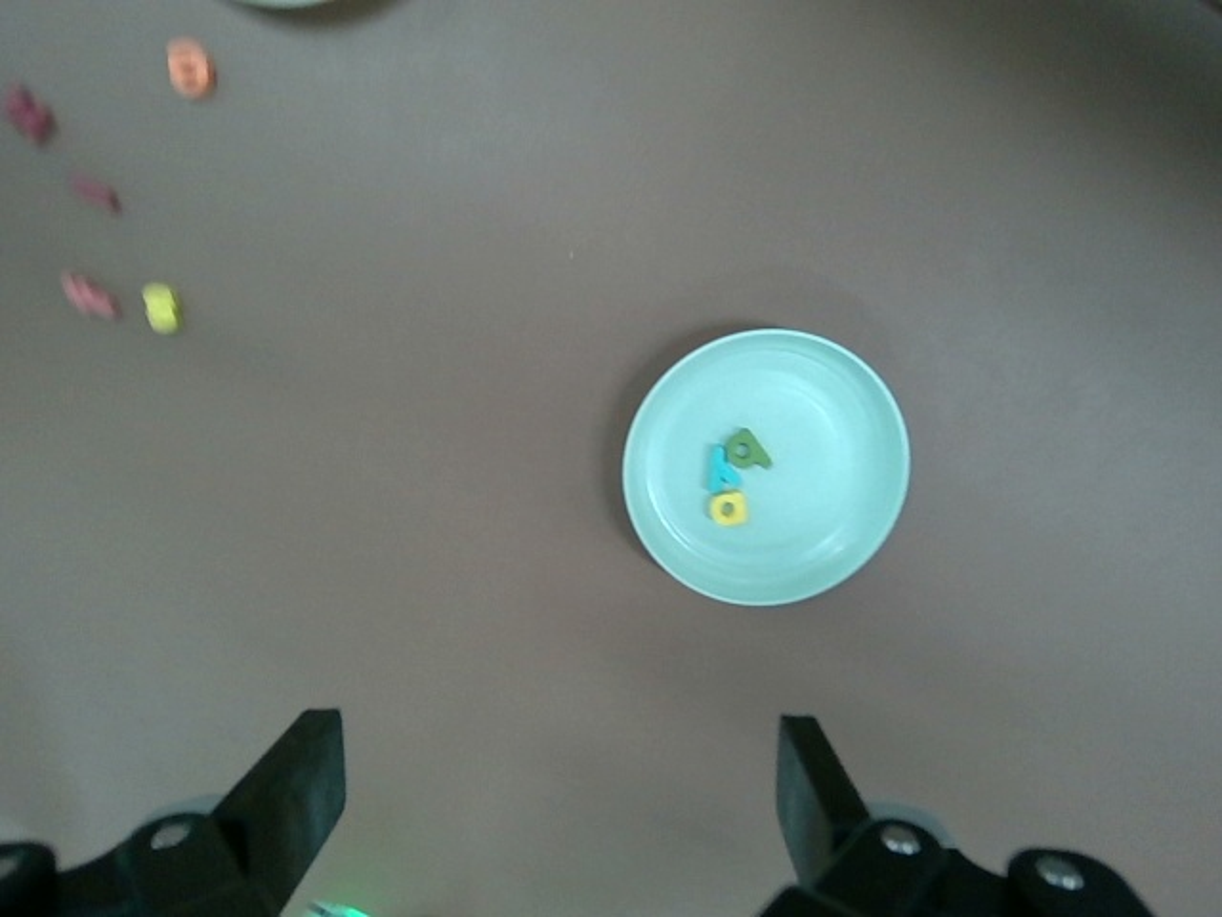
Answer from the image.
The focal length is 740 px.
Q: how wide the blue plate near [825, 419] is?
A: 19.8 centimetres.
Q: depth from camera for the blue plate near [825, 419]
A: 52.4 centimetres.
